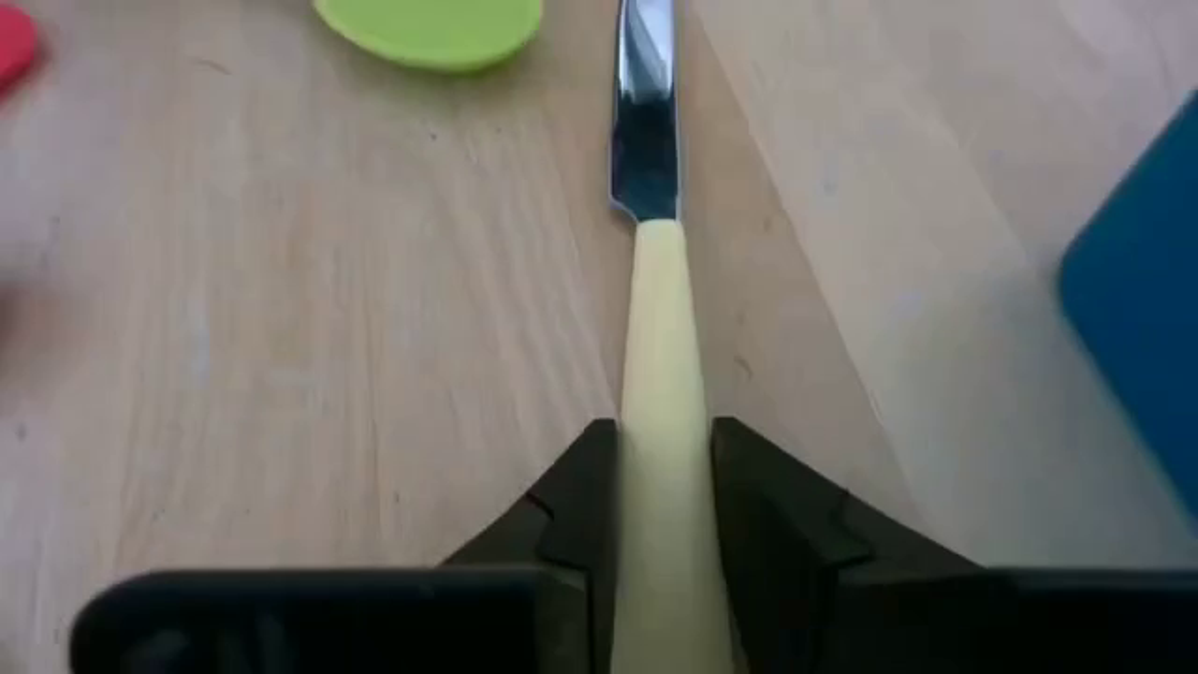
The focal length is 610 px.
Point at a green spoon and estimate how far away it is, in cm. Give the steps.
Position in the image: (452, 36)
Opposite edges: (343, 36), (530, 36)
Span in the image = 530 - 343 = 187 px
True span ≈ 3.5 cm
Depth = focal length · true span / span in the image = 610 · 3.5 / 187 = 11.4 cm
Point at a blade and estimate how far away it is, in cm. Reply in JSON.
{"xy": [646, 188], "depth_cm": 10.7}
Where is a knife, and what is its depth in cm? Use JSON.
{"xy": [671, 601], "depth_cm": 8.4}
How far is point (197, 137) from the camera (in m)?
0.110
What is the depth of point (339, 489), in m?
0.089
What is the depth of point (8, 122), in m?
0.109
